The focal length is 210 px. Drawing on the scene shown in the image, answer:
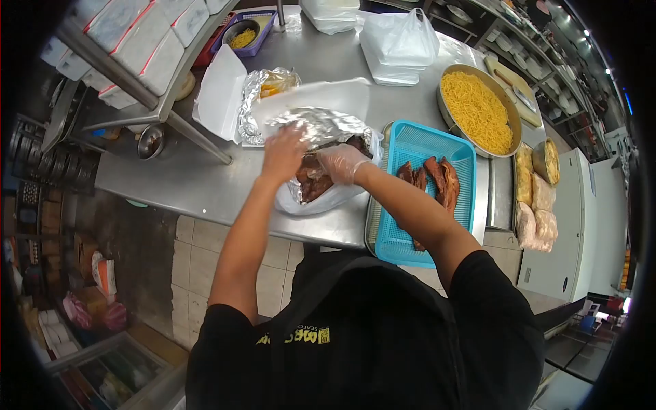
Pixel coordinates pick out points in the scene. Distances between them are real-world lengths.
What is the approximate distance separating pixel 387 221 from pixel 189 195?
2.073 ft

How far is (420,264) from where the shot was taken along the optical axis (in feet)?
1.652

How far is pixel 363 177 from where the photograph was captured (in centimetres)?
42.2

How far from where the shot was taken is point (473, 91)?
0.614 meters

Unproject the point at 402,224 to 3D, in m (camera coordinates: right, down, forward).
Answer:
(0.154, 0.028, 0.386)

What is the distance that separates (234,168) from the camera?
620 mm

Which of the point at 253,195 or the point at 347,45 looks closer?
the point at 253,195

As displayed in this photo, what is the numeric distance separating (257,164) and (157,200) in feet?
1.393

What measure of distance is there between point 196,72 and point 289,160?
0.674m

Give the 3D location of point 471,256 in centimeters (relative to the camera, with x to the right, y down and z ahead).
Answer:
(21.7, 6.7, 24.5)

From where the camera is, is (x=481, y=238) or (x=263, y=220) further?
(x=481, y=238)

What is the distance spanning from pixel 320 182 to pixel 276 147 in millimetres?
156

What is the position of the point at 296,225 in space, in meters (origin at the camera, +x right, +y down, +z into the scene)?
(-0.079, 0.044, 0.627)

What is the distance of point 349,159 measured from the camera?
1.500 feet

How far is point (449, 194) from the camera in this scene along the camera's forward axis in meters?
0.577

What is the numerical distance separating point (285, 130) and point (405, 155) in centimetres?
38.1

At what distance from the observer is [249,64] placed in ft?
2.200

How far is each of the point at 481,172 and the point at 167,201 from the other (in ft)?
3.912

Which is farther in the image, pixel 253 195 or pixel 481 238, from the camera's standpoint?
pixel 481 238

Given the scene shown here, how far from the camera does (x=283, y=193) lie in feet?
1.836

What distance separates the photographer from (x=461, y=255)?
0.834 feet
